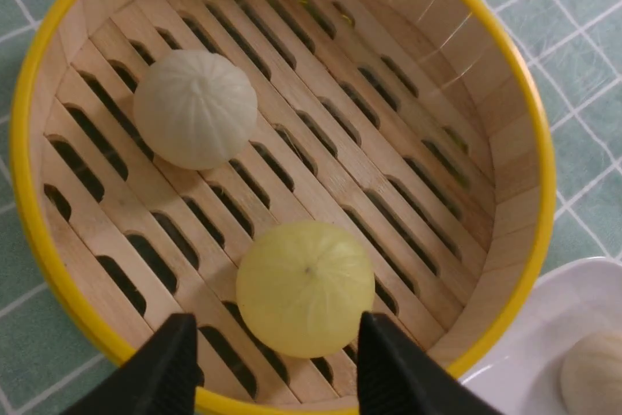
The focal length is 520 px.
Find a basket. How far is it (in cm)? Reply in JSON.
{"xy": [397, 151], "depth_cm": 25.8}
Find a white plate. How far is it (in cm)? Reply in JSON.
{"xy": [574, 306], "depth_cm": 26.8}
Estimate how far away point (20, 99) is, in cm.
19.1
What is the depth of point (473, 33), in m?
0.249
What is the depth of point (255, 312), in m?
0.199
